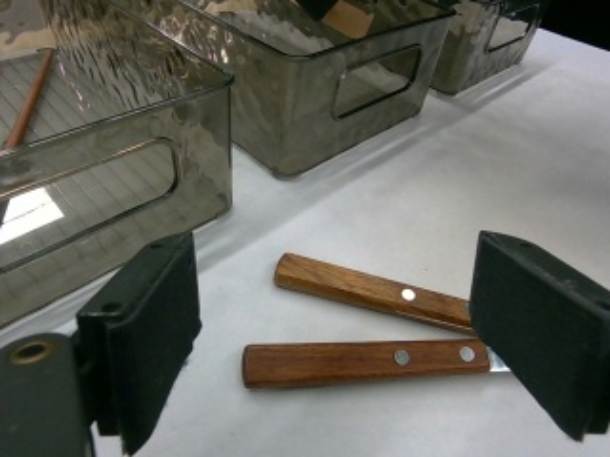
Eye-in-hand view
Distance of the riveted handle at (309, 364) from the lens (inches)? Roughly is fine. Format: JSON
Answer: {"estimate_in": 6}
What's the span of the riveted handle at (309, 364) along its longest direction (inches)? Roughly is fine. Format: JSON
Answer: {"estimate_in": 4}
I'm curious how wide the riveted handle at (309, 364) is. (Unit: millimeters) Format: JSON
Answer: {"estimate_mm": 14}
